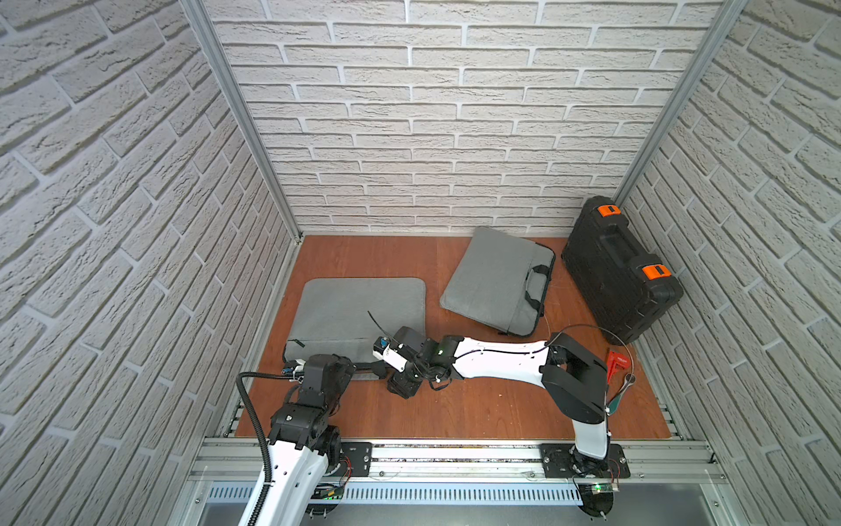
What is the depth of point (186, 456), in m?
0.724
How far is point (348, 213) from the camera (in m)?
1.202
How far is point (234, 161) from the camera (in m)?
0.876
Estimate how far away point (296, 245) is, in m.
1.245
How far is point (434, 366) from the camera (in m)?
0.625
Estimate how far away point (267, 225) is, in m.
1.064
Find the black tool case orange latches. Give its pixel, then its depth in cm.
(623, 286), 84.2 cm
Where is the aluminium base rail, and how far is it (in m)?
(225, 460), 0.768 m
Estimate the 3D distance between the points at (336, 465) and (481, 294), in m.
0.602
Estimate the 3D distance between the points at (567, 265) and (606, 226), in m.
0.246
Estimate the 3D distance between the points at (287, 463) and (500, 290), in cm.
72.7
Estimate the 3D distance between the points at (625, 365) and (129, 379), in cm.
114.1
